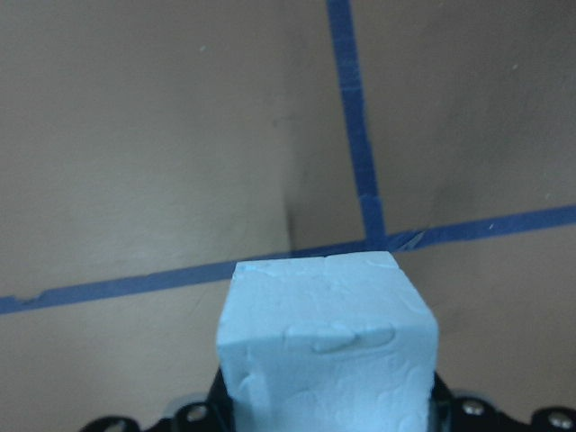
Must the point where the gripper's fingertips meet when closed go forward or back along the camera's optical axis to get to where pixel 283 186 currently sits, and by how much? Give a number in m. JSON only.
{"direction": "forward", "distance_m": 0.041}

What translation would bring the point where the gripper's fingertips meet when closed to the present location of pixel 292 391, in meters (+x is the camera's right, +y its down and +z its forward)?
(-0.011, -0.011, -0.049)

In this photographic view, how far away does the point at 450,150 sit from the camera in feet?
0.640

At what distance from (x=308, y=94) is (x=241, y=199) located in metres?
0.058

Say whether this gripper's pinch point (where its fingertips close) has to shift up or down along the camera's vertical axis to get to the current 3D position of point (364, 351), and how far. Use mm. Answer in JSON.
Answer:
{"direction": "up", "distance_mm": 23}

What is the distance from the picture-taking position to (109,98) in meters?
0.192

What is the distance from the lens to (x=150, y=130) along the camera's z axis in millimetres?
196

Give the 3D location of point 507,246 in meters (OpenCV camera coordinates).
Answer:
(0.108, 0.015, 0.207)

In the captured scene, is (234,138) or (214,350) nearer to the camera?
(234,138)

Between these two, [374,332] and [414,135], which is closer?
[374,332]

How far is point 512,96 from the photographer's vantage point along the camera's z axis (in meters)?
0.187

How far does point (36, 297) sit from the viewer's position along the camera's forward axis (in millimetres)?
221

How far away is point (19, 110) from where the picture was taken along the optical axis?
7.65 inches

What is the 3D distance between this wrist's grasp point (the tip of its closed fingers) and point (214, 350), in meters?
0.087

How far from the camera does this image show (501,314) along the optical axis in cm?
21.8

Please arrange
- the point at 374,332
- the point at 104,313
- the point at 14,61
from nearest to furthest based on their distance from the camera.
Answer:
the point at 374,332 < the point at 14,61 < the point at 104,313

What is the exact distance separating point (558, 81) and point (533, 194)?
0.052 metres

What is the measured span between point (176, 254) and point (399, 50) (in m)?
0.143

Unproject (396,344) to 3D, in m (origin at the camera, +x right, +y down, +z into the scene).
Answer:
(0.027, 0.033, 0.108)

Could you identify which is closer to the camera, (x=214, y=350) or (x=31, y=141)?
(x=31, y=141)

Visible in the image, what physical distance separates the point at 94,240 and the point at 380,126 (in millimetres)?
152

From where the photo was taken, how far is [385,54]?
0.184 metres

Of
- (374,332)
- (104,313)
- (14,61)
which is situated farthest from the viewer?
(104,313)

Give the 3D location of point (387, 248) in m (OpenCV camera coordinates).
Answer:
(0.049, 0.016, 0.209)

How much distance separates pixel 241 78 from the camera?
18.8 centimetres

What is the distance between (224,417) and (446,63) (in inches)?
6.52
